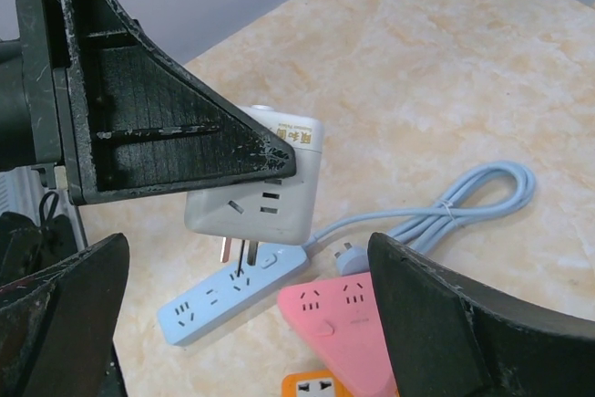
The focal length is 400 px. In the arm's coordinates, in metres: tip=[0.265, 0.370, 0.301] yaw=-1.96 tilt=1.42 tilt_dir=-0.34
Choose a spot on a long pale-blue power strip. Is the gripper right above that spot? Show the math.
Long pale-blue power strip: pixel (218, 298)
Going straight down, the gripper lands at: (324, 346)
Offset right in the picture ≈ -0.111 m
Offset up in the picture ≈ 0.056 m
Picture right, in the arm's axes = (cos(yaw), sin(yaw)) = (cos(-1.96), sin(-1.96)) = (-0.379, -0.925)
Picture up, in the arm's axes = (-sin(yaw), cos(yaw)) = (0.925, -0.379)
Move = offset right · picture right + offset up · picture up = -0.111 · (-0.379, -0.925) + 0.056 · (0.925, -0.379) = (0.094, 0.081) m
Goal = tip + move = (0.265, 0.370) + (0.094, 0.081) = (0.359, 0.451) m
Distance to move = √(0.094² + 0.081²) = 0.124 m
Lined up (within 0.02 m)? 0.124 ≥ 0.02, so no
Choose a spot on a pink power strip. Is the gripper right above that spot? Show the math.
Pink power strip: pixel (328, 308)
Going straight down, the gripper lands at: (324, 346)
Offset right in the picture ≈ 0.005 m
Offset up in the picture ≈ 0.036 m
Picture right, in the arm's axes = (cos(yaw), sin(yaw)) = (cos(-1.96), sin(-1.96)) = (-0.379, -0.925)
Picture up, in the arm's axes = (-sin(yaw), cos(yaw)) = (0.925, -0.379)
Move = offset right · picture right + offset up · picture up = 0.005 · (-0.379, -0.925) + 0.036 · (0.925, -0.379) = (0.031, -0.018) m
Goal = tip + move = (0.265, 0.370) + (0.031, -0.018) = (0.296, 0.352) m
Distance to move = √(0.031² + (-0.018)²) = 0.036 m
Lined up (within 0.02 m)? 0.036 ≥ 0.02, so no
